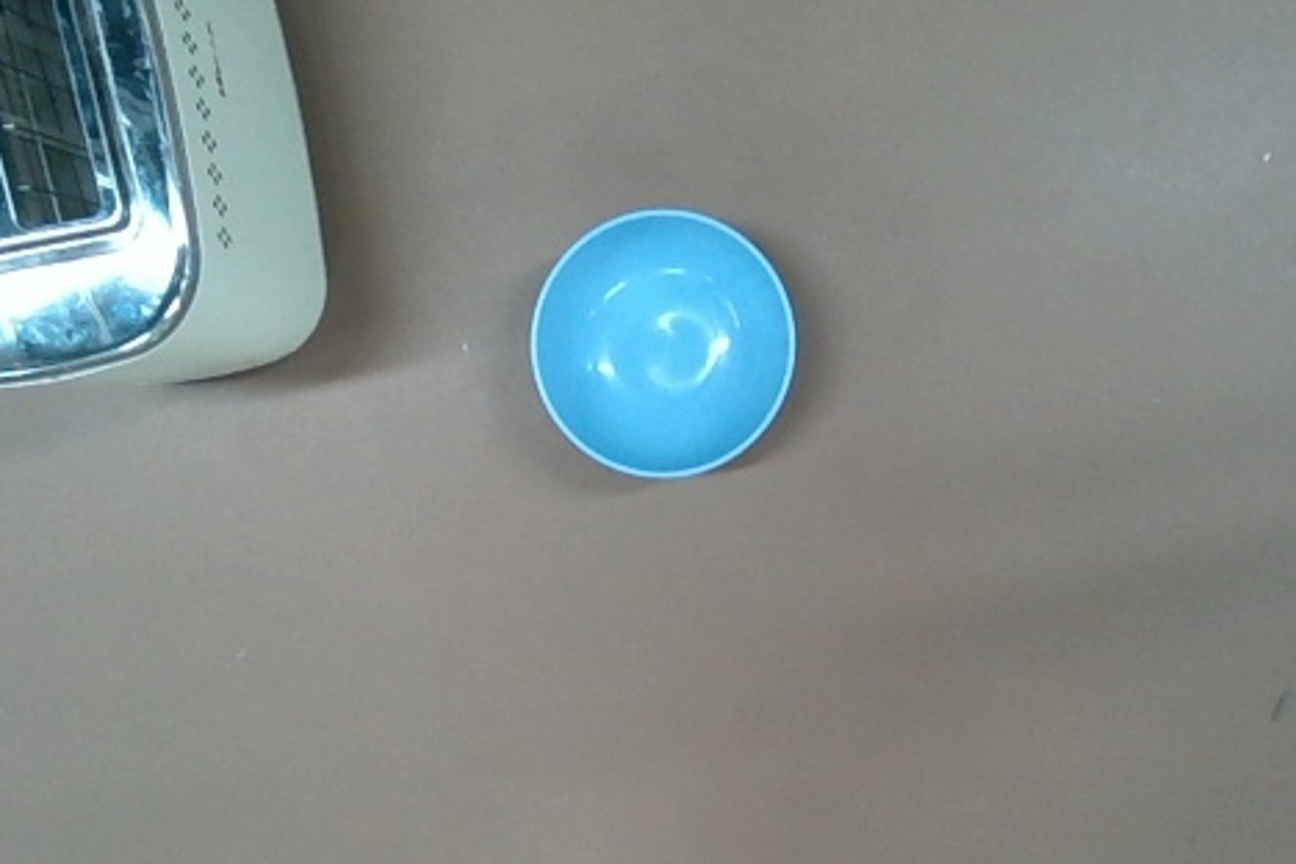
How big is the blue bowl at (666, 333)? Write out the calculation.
Actual size ≈ 13.8 cm
Edges: (663, 211), (663, 477)
Size in the image = 477 - 211 = 266 px
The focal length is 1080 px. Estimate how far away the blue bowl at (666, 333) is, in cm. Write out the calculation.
Depth = focal length · actual size / size in the image = 1080 · 13.8 / 266 = 56.0 cm
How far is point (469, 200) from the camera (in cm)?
58.8
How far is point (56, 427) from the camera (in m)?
0.613
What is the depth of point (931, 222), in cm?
58.2
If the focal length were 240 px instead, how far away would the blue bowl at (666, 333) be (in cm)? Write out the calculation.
Depth = focal length · actual size / size in the image = 240 · 13.8 / 266 = 12.5 cm
